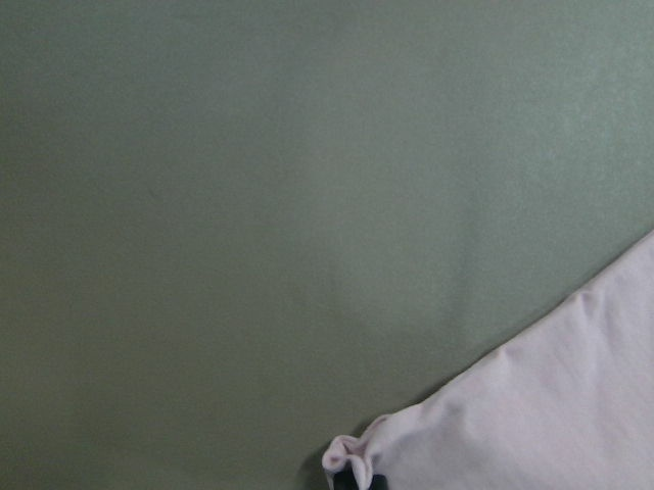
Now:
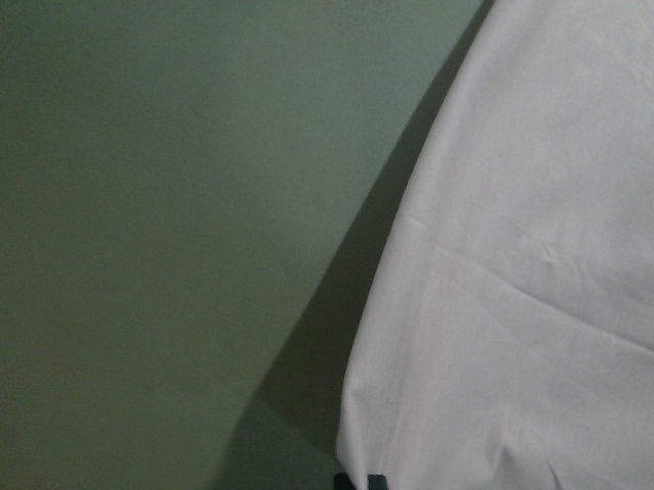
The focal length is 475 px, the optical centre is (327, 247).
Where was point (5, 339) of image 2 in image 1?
out of view
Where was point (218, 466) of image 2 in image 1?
out of view
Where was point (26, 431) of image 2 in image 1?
out of view
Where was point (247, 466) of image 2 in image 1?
out of view
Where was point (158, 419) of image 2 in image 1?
out of view
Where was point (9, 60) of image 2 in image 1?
out of view
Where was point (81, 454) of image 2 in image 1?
out of view
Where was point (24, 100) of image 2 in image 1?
out of view
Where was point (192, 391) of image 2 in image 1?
out of view
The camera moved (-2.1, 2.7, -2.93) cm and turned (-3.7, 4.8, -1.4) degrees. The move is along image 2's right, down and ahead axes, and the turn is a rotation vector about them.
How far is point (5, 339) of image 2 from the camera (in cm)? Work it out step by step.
Match in image 1: out of view, so can't triangulate
Estimated depth ≈ 18.4 cm
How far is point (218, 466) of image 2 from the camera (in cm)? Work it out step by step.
Match in image 1: out of view, so can't triangulate
Estimated depth ≈ 19.1 cm
